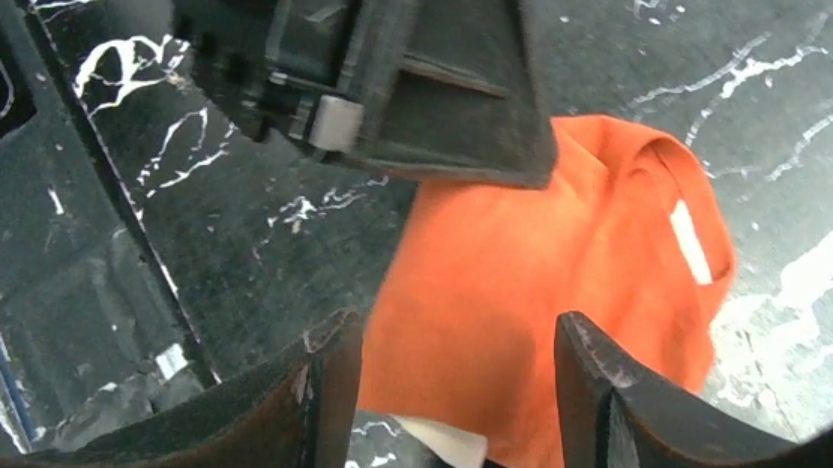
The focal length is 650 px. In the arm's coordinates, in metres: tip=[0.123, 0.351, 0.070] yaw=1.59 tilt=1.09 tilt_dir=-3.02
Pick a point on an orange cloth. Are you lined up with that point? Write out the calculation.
Orange cloth: at (517, 255)
Spot straight below the gripper: (477, 334)
Offset right in the image ~ 0.010 m
Offset up in the image ~ 0.021 m
Image right, in the arm's axes = (cos(yaw), sin(yaw)) = (cos(1.59), sin(1.59)) = (-0.019, 1.000)
Image up, in the arm's axes = (-sin(yaw), cos(yaw)) = (-1.000, -0.019)
Move = offset right * image right + offset up * image up = 0.010 * (-0.019, 1.000) + 0.021 * (-1.000, -0.019) = (-0.021, 0.010) m
Goal = tip + move = (0.123, 0.351) + (-0.021, 0.010) = (0.102, 0.361) m
Length of the move = sqrt((-0.021)**2 + 0.010**2) = 0.023 m
Lined up (within 0.02 m)? 0.023 >= 0.02, so no
